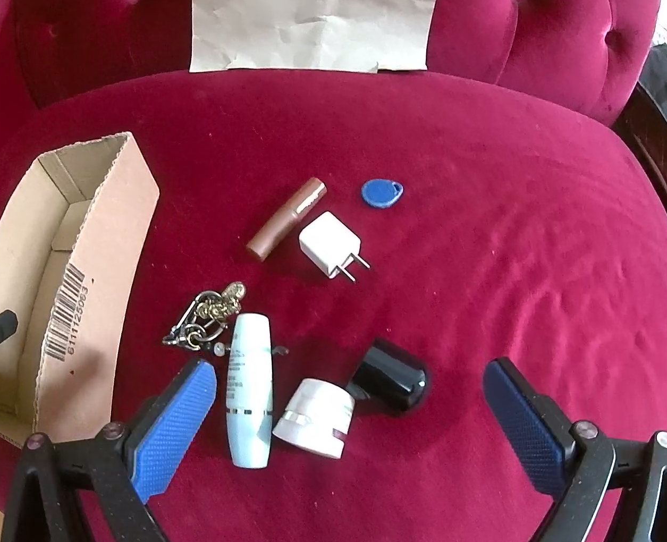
Tell me which of the pale blue tube at x=248, y=391 and the white charger plug at x=331, y=246 is more distant from the lens. the white charger plug
Tell me the distance from the camera to the black cap at x=391, y=373. 16.2 cm
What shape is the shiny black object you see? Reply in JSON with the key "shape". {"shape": "cylindrical"}
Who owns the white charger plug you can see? I can't tell from the photo.
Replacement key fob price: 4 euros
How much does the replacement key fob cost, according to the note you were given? 4 euros
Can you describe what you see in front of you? Several small items, including a charger plug, a key fob, a keychain and some cosmetic-looking containers, lie on a red velvety seat beside an open cardboard box.
Is the white jar at x=315, y=416 further back in the scene than the blue key fob at x=382, y=193? no
Estimate depth: the surface at x=390, y=211. 24.6 cm
